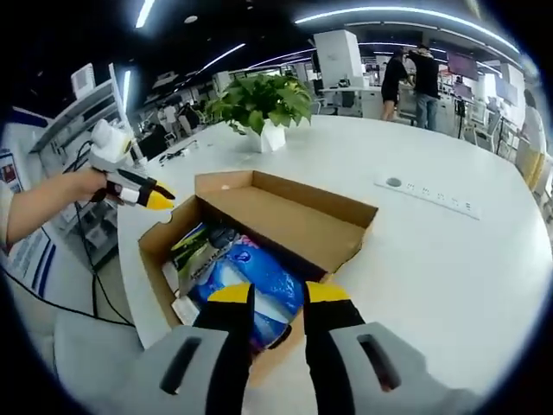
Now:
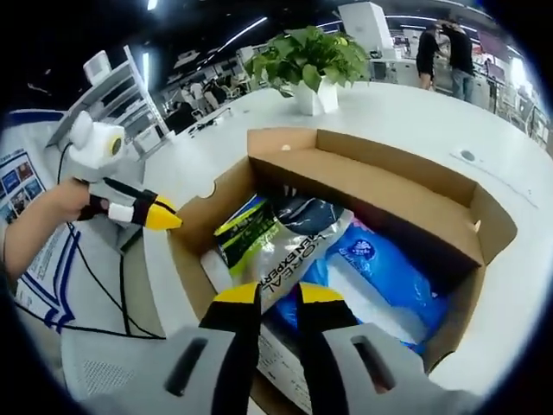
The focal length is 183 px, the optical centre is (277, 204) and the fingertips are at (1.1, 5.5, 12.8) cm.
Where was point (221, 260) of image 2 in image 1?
[175, 268]
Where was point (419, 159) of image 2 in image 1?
[327, 194]
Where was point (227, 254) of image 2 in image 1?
[178, 264]
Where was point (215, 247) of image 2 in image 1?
[171, 259]
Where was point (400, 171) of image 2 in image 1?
[311, 204]
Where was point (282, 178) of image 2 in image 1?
[216, 213]
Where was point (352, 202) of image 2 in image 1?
[248, 231]
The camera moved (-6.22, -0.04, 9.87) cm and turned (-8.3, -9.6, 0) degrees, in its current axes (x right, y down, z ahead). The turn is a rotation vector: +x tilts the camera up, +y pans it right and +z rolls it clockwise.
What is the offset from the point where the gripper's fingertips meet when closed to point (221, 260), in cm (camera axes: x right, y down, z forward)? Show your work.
Match in image 1: (175, 268)
Lens distortion: too large to triangulate
Depth: about 21.6 cm
Right of the camera: about -7.0 cm
Down from the camera: about 7.2 cm
Offset = (right, down, depth) - fingertips = (-7.0, 7.2, 21.6) - (1.1, 5.5, 12.8) = (-8.1, 1.7, 8.8) cm
If I closed now, would that point be between the fingertips? no
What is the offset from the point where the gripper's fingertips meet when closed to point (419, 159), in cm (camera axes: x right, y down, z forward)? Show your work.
Match in image 1: (327, 194)
Lens distortion: too large to triangulate
Depth: about 19.4 cm
Right of the camera: about 20.1 cm
Down from the camera: about -6.3 cm
Offset = (right, down, depth) - fingertips = (20.1, -6.3, 19.4) - (1.1, 5.5, 12.8) = (19.0, -11.8, 6.6) cm
If I closed now, would that point be between the fingertips? no
